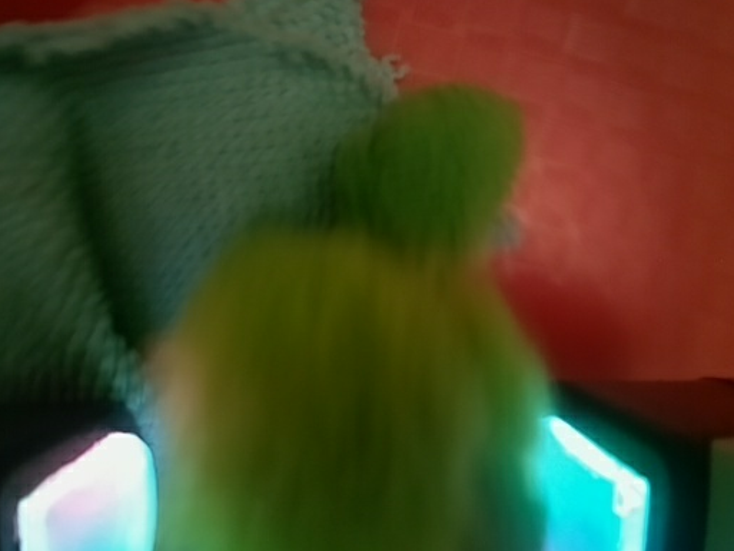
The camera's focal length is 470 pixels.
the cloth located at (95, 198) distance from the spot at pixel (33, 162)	0.9 centimetres
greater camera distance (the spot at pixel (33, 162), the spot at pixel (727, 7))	the spot at pixel (727, 7)
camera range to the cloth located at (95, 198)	5.7 centimetres
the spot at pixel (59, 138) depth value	5.5 centimetres
